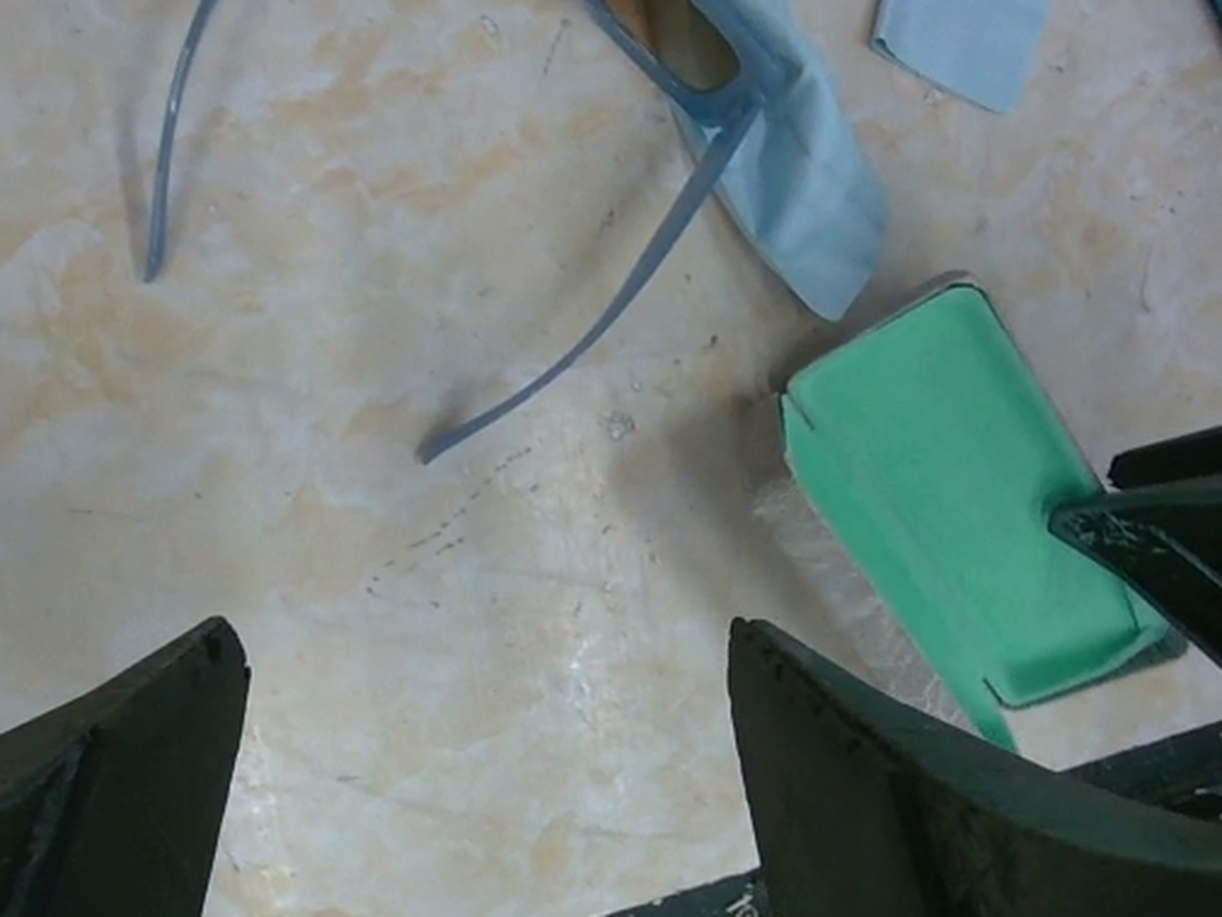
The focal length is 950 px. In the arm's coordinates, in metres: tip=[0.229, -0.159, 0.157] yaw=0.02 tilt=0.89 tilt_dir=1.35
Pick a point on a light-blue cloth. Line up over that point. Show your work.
Light-blue cloth: at (961, 13)
Going straight down, the gripper lands at: (356, 581)
Offset right in the picture ≈ 0.215 m
Offset up in the picture ≈ 0.199 m
Picture right, in the arm's axes = (cos(yaw), sin(yaw)) = (cos(0.02), sin(0.02)) = (1.000, 0.020)
Picture up, in the arm's axes = (-sin(yaw), cos(yaw)) = (-0.020, 1.000)
Move = offset right * picture right + offset up * picture up = 0.215 * (1.000, 0.020) + 0.199 * (-0.020, 1.000) = (0.211, 0.203) m
Target = tip + move = (0.229, -0.159) + (0.211, 0.203) = (0.440, 0.044) m
Distance to move = sqrt(0.211^2 + 0.203^2) = 0.293 m
Lined up to begin with (within 0.02 m)? 0.293 >= 0.02, so no
